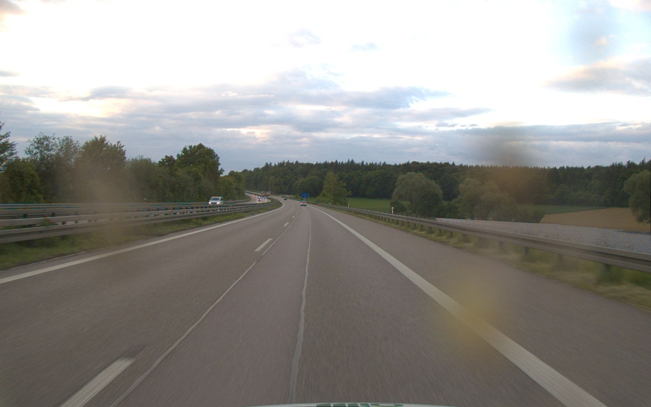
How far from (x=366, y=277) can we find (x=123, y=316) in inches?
206

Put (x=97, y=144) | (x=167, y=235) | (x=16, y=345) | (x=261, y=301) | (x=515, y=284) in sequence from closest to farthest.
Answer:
(x=16, y=345) → (x=261, y=301) → (x=515, y=284) → (x=167, y=235) → (x=97, y=144)

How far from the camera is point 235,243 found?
19.0 metres

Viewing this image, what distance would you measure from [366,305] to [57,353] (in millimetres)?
4195

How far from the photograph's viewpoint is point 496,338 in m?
6.16

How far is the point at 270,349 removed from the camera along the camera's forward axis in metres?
5.68

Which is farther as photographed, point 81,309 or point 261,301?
point 261,301

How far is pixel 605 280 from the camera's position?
10.3 metres

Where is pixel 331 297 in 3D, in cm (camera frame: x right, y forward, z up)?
(1, 865, -147)

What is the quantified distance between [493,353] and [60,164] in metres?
60.4

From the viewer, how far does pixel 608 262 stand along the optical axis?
10.5m

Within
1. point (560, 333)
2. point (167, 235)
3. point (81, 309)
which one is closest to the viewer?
point (560, 333)

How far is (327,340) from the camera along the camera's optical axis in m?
6.02

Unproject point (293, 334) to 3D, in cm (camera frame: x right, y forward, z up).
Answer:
(-42, 620, -144)

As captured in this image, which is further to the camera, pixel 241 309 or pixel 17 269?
pixel 17 269

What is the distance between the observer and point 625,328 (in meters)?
6.72

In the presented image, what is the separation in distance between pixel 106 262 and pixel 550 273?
10.2 meters

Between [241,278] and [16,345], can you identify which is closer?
[16,345]

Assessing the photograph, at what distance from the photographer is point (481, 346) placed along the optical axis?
5.81 meters

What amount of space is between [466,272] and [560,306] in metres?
3.90

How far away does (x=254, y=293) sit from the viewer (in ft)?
29.0

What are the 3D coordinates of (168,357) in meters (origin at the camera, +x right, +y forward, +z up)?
(-1.57, 5.29, -1.45)

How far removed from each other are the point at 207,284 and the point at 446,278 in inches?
184
